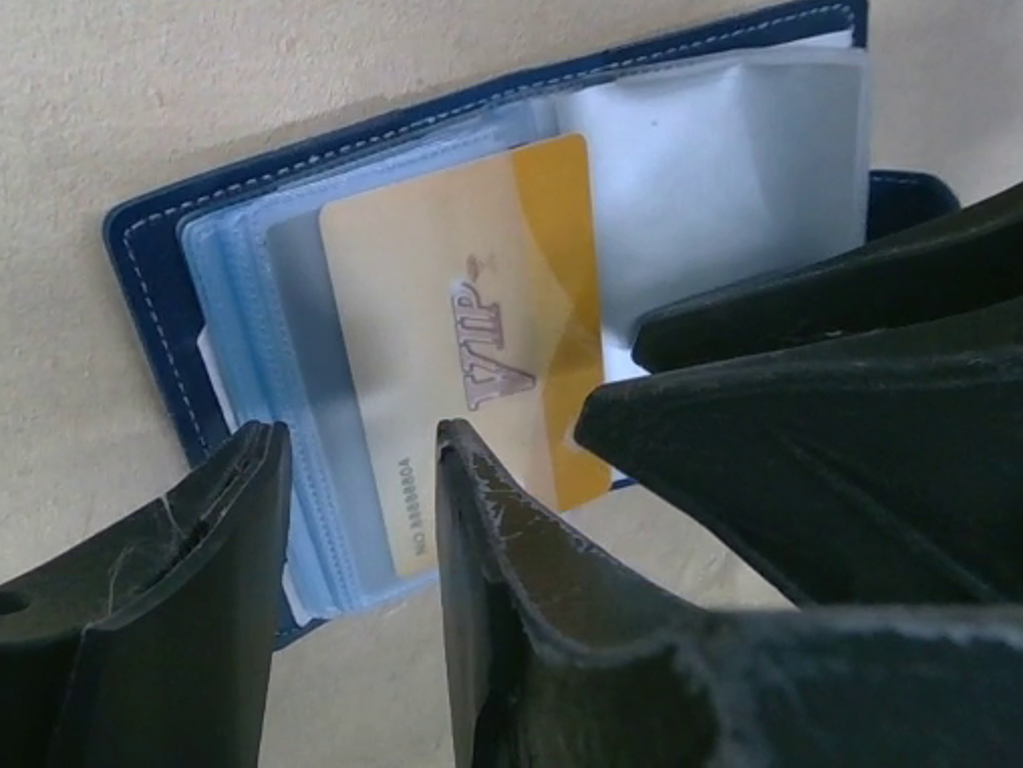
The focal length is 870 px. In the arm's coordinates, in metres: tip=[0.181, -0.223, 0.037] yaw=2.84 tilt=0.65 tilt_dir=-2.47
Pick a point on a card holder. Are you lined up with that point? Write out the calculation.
Card holder: at (164, 238)
Spot straight below the gripper: (330, 401)
Error right in the picture ~ -0.027 m
Error up in the picture ~ 0.032 m
Picture right, in the arm's axes = (cos(yaw), sin(yaw)) = (cos(2.84), sin(2.84)) = (-0.955, 0.297)
Picture up, in the arm's axes = (-sin(yaw), cos(yaw)) = (-0.297, -0.955)
Move = error right * picture right + error up * picture up = -0.027 * (-0.955, 0.297) + 0.032 * (-0.297, -0.955) = (0.016, -0.039) m
Target = tip + move = (0.181, -0.223) + (0.016, -0.039) = (0.197, -0.262) m
Length of the move = sqrt(0.016**2 + (-0.039)**2) = 0.042 m
Lined up (within 0.02 m)? 0.042 >= 0.02, so no
